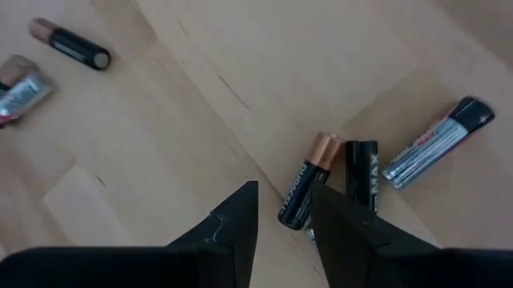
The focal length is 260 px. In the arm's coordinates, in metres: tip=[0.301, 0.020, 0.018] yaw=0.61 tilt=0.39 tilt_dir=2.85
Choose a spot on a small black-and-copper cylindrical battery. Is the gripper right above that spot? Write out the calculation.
Small black-and-copper cylindrical battery: at (314, 171)
Going straight down, the gripper lands at: (289, 181)
Error right in the picture ≈ 0.012 m
Error up in the picture ≈ 0.005 m
Picture right, in the arm's axes = (cos(yaw), sin(yaw)) = (cos(0.61), sin(0.61)) = (0.820, 0.573)
Picture up, in the arm's axes = (-sin(yaw), cos(yaw)) = (-0.573, 0.820)
Move = error right × picture right + error up × picture up = 0.012 × (0.820, 0.573) + 0.005 × (-0.573, 0.820) = (0.007, 0.011) m
New position = tip + move = (0.301, 0.020) + (0.007, 0.011) = (0.308, 0.031) m
Distance to move = √(0.007² + 0.011²) = 0.013 m
Lined up (within 0.02 m)? 0.013 < 0.02, so yes
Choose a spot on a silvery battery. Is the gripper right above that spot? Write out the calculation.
Silvery battery: at (30, 89)
Going straight down, the gripper lands at: (289, 181)
Error right in the picture ≈ -0.156 m
Error up in the picture ≈ 0.049 m
Picture right, in the arm's axes = (cos(yaw), sin(yaw)) = (cos(0.61), sin(0.61)) = (0.820, 0.573)
Picture up, in the arm's axes = (-sin(yaw), cos(yaw)) = (-0.573, 0.820)
Move = error right × picture right + error up × picture up = -0.156 × (0.820, 0.573) + 0.049 × (-0.573, 0.820) = (-0.156, -0.049) m
New position = tip + move = (0.301, 0.020) + (-0.156, -0.049) = (0.145, -0.029) m
Distance to move = √((-0.156)² + (-0.049)²) = 0.164 m
Lined up (within 0.02 m)? 0.164 ≥ 0.02, so no
